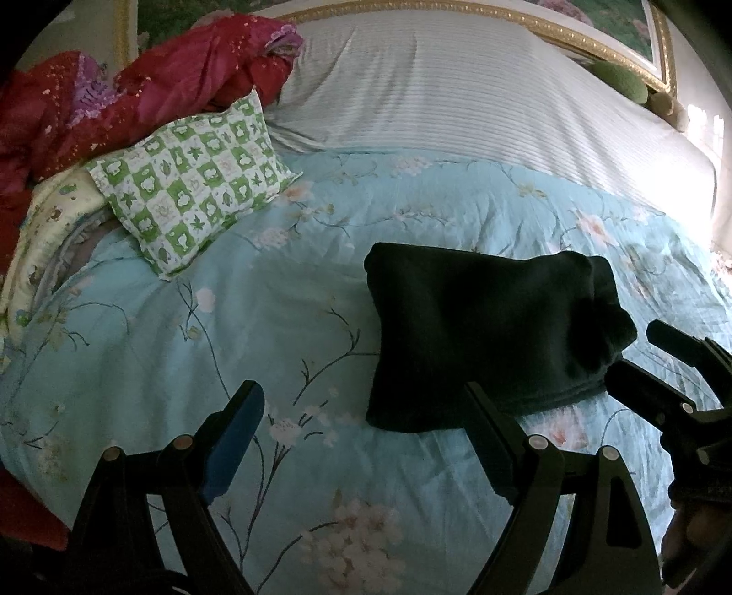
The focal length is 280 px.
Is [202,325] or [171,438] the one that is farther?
[202,325]

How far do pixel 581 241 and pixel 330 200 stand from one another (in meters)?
0.474

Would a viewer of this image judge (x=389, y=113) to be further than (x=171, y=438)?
Yes

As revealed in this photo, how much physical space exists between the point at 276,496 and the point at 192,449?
5.59 inches

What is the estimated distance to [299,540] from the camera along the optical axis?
14.3cm

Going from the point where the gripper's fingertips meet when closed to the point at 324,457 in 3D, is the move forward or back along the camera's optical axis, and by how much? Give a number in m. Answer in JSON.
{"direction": "forward", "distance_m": 0.062}

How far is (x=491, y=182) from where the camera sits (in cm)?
49.1

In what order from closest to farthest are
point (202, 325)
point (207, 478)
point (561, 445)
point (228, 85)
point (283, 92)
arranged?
1. point (207, 478)
2. point (561, 445)
3. point (202, 325)
4. point (228, 85)
5. point (283, 92)

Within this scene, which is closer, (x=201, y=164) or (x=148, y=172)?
(x=148, y=172)

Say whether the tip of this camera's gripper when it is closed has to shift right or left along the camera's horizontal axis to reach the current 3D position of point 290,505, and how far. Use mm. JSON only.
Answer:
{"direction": "left", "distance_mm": 49}

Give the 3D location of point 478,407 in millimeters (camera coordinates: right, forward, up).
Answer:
(44, 95, -37)

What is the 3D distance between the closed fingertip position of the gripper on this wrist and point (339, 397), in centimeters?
11.1

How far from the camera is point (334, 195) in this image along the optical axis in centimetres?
49.8

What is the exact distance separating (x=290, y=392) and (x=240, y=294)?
156mm

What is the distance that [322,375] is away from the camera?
0.250m

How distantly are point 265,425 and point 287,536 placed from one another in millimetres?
95

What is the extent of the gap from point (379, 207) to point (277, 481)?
42.5 centimetres

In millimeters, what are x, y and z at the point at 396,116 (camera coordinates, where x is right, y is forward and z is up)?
(84, 530, 429)

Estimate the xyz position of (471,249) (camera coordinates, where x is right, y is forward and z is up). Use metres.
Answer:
(0.159, 0.376, 0.083)

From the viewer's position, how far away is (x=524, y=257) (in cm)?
36.0

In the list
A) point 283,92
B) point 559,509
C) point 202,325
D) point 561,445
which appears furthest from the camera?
point 283,92

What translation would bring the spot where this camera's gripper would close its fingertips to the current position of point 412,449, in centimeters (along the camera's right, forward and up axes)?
(4.1, 6.4, -7.2)

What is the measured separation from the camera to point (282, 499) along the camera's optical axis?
167 mm

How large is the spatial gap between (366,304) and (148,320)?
283 millimetres

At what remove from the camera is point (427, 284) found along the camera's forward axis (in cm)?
23.0

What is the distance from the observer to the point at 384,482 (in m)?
0.176

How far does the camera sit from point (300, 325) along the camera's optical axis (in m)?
0.294
